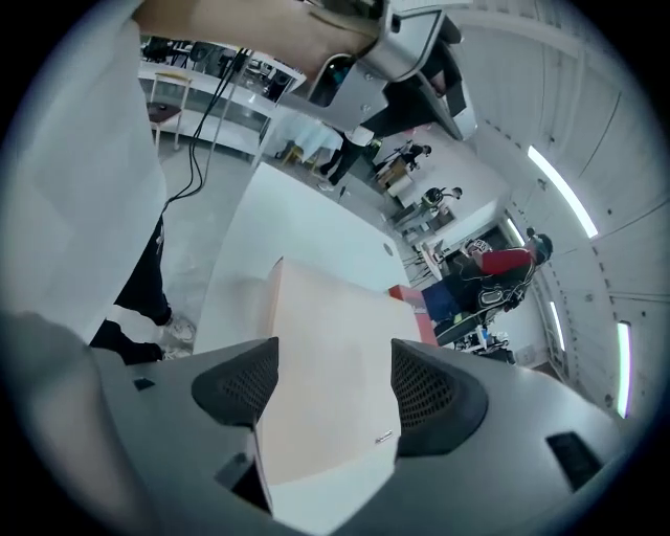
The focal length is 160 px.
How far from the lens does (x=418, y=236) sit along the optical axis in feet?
11.187

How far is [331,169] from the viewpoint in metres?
2.211

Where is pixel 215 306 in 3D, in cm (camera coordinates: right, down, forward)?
(-14.6, 5.1, 16.2)

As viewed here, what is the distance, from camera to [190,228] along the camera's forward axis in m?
0.804

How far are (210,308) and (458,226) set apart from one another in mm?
4389

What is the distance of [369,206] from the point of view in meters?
3.117

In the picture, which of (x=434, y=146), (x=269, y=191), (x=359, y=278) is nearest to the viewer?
(x=269, y=191)

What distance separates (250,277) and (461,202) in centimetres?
436.0

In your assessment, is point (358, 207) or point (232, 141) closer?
point (232, 141)

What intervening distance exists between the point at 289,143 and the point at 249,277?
203.3cm

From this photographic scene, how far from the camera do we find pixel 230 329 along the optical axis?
0.162 m

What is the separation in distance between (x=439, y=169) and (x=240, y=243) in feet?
15.723

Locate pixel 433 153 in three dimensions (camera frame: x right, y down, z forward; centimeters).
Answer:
(264.6, -296.7, 330.1)

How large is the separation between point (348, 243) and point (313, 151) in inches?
65.13

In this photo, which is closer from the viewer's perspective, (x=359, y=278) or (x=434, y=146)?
(x=359, y=278)

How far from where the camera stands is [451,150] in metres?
2.971

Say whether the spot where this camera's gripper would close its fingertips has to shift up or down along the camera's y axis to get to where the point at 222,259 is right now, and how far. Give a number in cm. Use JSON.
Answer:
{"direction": "up", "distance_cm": 6.0}

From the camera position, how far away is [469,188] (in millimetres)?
2791

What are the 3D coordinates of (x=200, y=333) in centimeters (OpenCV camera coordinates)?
(-14.9, 7.7, 13.5)

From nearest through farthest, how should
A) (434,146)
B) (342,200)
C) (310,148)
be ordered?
(310,148) → (342,200) → (434,146)

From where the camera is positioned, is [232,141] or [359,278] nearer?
[359,278]

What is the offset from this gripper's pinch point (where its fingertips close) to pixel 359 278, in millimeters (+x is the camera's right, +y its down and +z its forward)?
(70, -15, 295)

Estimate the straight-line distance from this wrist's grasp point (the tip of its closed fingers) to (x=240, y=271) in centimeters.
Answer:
16.8

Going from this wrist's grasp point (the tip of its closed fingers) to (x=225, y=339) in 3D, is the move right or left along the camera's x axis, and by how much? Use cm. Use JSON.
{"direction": "left", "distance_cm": 12.0}

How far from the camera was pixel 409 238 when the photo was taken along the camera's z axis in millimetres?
3551

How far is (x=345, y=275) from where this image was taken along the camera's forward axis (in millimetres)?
371

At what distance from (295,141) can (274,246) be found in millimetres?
1843
